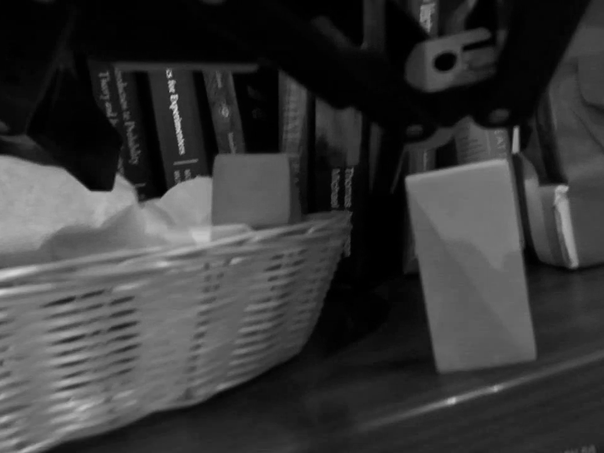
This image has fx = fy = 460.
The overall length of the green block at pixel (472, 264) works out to 3 inches.
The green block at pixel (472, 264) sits 7 inches from the camera.
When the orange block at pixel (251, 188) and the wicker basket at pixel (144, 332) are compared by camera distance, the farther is the orange block.
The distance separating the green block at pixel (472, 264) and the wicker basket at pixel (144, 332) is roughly 5 inches.
